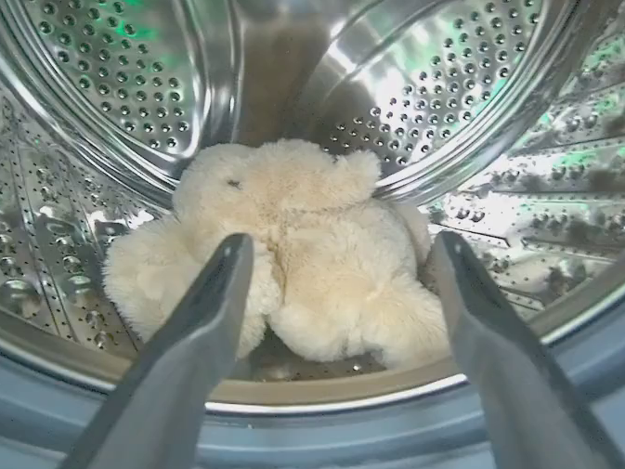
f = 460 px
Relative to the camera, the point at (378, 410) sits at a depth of 0.207 m.
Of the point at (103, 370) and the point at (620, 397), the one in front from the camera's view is the point at (620, 397).
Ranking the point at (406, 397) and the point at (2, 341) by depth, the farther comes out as the point at (406, 397).
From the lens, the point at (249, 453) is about 0.194 m away.
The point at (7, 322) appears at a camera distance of 0.176 m.
